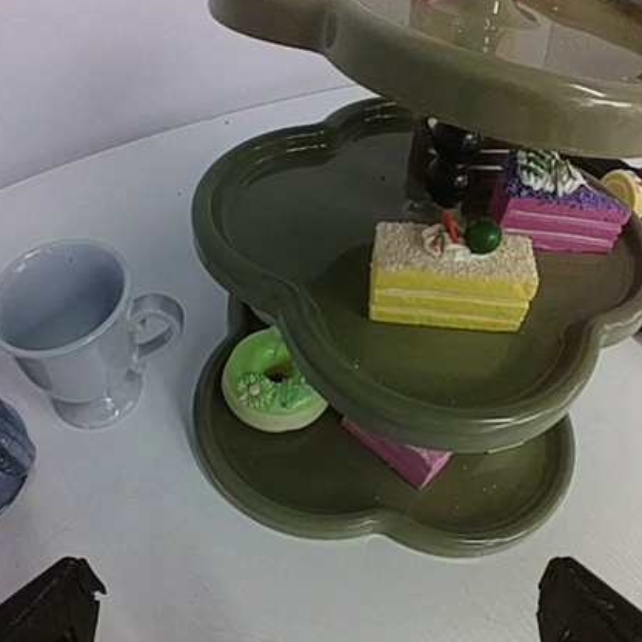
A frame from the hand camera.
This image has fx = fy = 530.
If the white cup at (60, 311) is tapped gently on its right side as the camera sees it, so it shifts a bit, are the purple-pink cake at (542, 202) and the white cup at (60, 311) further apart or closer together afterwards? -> further apart
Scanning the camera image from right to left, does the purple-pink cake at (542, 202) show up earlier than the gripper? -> yes
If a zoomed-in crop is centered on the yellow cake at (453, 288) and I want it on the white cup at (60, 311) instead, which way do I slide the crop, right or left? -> left
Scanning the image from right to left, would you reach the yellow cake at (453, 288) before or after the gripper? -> before
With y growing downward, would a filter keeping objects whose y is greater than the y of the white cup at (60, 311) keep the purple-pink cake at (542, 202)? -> no
